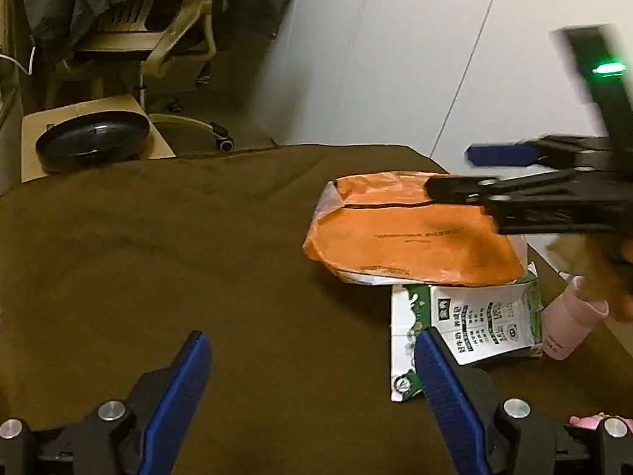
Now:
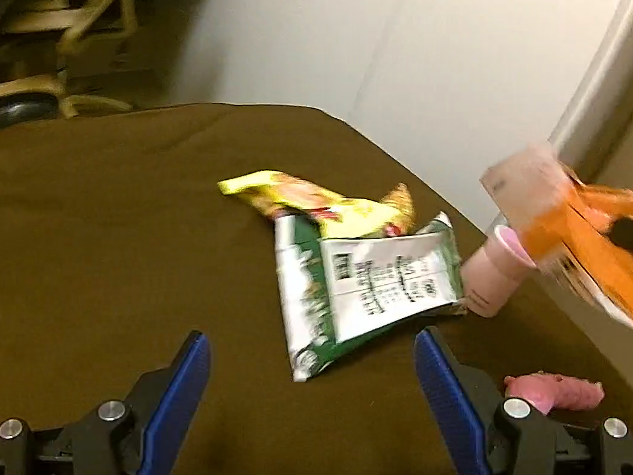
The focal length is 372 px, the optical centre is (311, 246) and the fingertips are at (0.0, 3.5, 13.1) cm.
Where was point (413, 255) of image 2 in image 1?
[503, 302]
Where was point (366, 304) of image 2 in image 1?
[458, 343]
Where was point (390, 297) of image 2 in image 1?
[478, 338]
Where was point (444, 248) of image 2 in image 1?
[530, 296]
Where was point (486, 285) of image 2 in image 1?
[561, 330]
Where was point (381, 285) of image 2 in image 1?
[473, 327]
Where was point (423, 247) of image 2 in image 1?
[513, 295]
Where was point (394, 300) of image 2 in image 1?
[482, 341]
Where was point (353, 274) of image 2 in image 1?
[451, 317]
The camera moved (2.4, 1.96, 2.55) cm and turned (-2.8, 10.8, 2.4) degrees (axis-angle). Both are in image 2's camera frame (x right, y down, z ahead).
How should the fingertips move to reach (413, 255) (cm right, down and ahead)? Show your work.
In image 1: (503, 302)
Lens distortion: too large to triangulate
Depth by eye ≈ 23.3 cm
Right of the camera ≈ 6.6 cm
Down from the camera ≈ 0.6 cm
Offset = (right, down, depth) - fingertips = (6.6, 0.6, 23.3) - (0.0, 3.5, 13.1) = (6.6, -2.9, 10.2) cm
If I closed now, would that point be between the fingertips? no
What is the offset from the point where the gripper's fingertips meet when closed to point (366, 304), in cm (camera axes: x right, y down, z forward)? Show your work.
In image 1: (458, 343)
Lens distortion: too large to triangulate
Depth by eye ≈ 20.0 cm
Right of the camera = (x - centre x) × depth / focal length = (366 - 311) × 20.0 / 372 = 3.0 cm
Down from the camera = (y - centre y) × depth / focal length = (304 - 246) × 20.0 / 372 = 3.1 cm
Offset = (right, down, depth) - fingertips = (3.0, 3.1, 20.0) - (0.0, 3.5, 13.1) = (3.0, -0.4, 6.9) cm
If I closed now, would that point be between the fingertips? no
